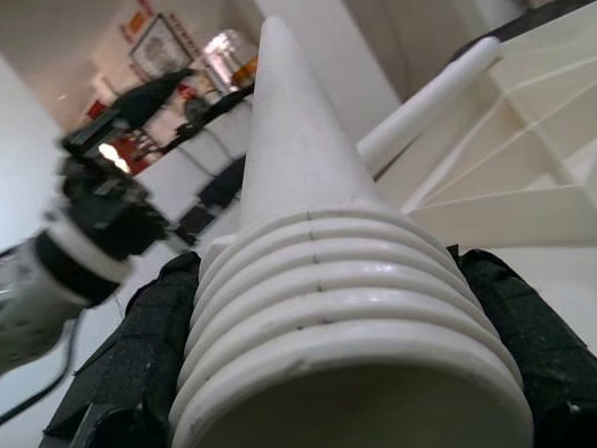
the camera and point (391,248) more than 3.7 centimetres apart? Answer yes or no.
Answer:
yes
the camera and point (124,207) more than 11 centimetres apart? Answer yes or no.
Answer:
yes
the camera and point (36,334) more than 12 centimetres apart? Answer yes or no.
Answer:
yes
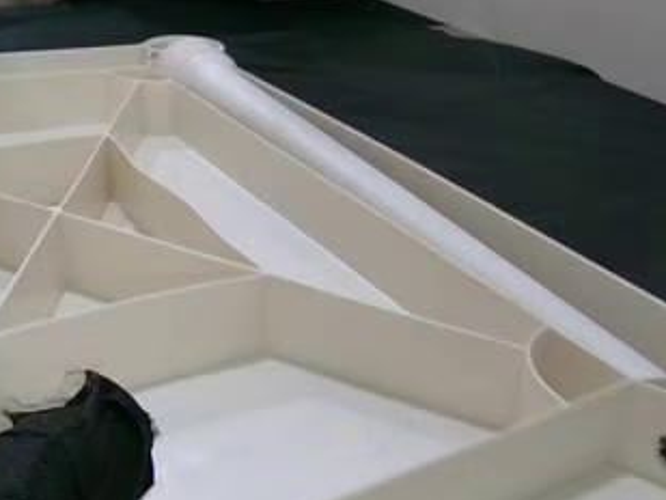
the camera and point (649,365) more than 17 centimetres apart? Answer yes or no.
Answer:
yes
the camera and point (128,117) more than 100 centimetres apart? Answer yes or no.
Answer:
no
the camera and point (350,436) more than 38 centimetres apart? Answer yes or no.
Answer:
no
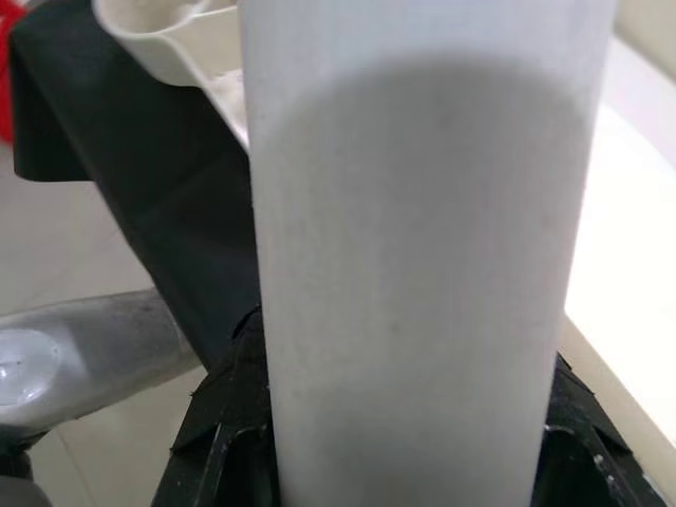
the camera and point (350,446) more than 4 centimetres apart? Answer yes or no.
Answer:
yes
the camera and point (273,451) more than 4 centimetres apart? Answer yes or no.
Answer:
yes
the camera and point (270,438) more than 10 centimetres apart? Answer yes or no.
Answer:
no
